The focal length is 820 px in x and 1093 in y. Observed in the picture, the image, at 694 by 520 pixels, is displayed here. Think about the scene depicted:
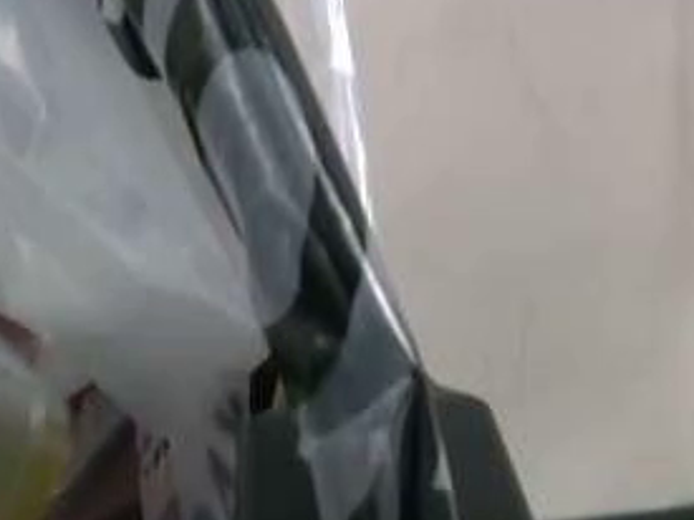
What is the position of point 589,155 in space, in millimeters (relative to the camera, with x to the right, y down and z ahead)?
(117, -37, 419)

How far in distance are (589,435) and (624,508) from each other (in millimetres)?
42

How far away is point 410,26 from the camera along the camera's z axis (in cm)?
41.8

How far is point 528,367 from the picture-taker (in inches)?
18.32

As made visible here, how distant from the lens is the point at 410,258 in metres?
0.461

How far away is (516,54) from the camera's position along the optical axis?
0.412 meters

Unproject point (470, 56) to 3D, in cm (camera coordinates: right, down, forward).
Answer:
(5.9, -7.3, 41.7)

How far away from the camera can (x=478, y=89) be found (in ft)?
1.385

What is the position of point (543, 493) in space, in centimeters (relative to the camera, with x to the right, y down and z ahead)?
(11.5, 10.4, 48.9)

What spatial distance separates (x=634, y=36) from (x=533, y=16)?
0.045 meters

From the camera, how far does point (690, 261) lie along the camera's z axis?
1.396ft

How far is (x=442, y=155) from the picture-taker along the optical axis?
1.432ft

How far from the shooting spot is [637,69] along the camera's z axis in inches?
15.83

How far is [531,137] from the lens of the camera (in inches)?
16.66
